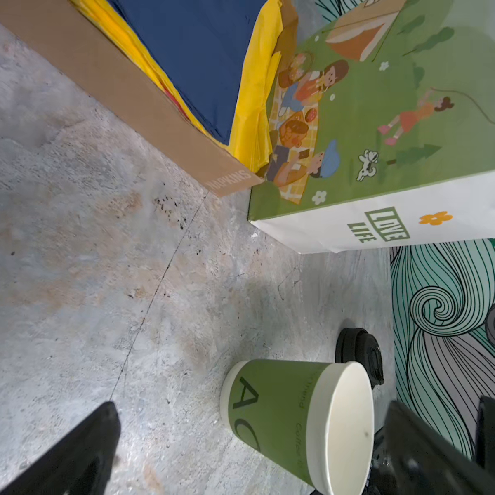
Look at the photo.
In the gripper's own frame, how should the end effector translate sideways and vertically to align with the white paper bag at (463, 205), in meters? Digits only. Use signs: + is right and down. (0.166, -0.023)
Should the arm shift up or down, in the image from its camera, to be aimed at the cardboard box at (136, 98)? up
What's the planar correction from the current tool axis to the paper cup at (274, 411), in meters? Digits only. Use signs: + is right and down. (0.017, 0.100)
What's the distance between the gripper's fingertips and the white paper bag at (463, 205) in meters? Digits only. 0.221
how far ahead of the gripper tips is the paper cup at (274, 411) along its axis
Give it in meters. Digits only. 0.072
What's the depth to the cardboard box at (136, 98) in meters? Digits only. 0.175
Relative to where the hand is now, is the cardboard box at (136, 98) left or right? left
